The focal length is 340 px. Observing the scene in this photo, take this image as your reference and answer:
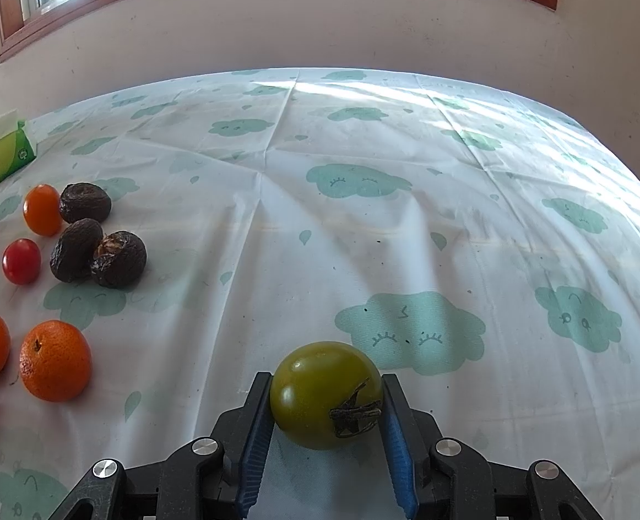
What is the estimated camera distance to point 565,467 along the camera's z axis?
3.63 inches

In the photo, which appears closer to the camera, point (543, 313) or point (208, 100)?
point (543, 313)

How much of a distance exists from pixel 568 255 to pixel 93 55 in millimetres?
1028

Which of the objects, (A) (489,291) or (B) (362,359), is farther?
(A) (489,291)

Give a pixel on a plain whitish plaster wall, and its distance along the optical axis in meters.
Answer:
(324,16), 0.595 meters

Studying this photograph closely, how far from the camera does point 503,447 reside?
10.3 centimetres

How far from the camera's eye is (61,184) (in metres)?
0.258

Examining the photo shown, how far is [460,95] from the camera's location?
1.396 feet

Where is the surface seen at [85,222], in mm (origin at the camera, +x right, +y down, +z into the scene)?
(-134, -25, 160)

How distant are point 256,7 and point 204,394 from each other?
76.8 cm

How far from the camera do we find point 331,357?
102 mm

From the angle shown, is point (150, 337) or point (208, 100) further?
point (208, 100)

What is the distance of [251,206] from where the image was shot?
20.9 cm

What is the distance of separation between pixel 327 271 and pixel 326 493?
104 mm

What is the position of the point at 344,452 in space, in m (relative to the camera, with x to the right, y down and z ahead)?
(0.009, 0.068, 0.106)

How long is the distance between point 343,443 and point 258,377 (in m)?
0.037

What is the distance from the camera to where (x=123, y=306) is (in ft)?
0.502

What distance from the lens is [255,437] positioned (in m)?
0.080
